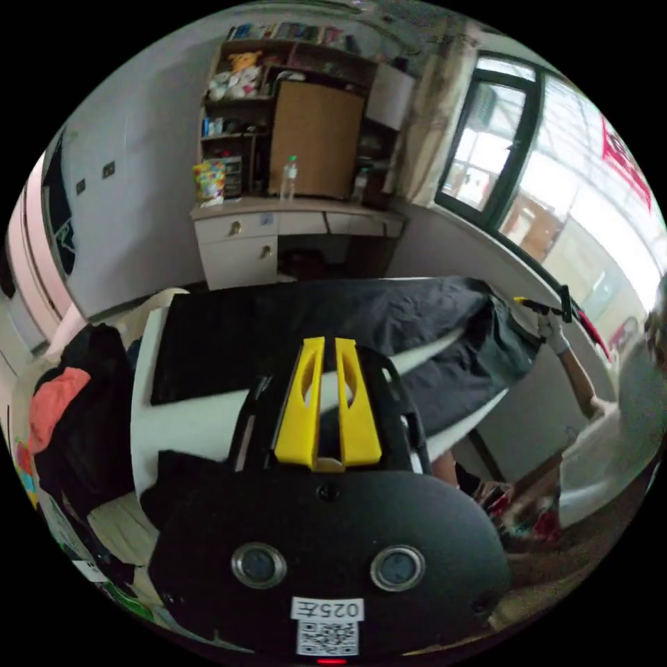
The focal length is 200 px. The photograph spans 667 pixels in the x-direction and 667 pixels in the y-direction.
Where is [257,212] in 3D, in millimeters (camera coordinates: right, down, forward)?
(-447, -688, 895)

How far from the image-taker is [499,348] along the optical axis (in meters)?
0.494

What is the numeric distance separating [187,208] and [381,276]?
171.4 centimetres

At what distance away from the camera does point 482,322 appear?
0.541m

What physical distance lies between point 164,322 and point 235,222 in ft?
2.659

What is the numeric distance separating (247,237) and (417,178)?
114.1 cm

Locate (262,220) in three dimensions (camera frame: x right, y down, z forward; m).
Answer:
(-0.429, -0.661, 0.948)

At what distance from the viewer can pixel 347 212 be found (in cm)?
112.1

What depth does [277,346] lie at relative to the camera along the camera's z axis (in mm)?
363

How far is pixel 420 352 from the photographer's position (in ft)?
1.414

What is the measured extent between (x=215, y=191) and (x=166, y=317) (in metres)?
1.075

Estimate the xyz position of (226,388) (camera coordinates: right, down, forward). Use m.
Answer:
(-0.192, 0.087, 0.296)

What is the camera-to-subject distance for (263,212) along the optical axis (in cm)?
91.4

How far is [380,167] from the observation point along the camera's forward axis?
1.096 metres

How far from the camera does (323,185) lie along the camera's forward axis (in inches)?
43.08

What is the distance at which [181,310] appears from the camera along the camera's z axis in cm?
36.9
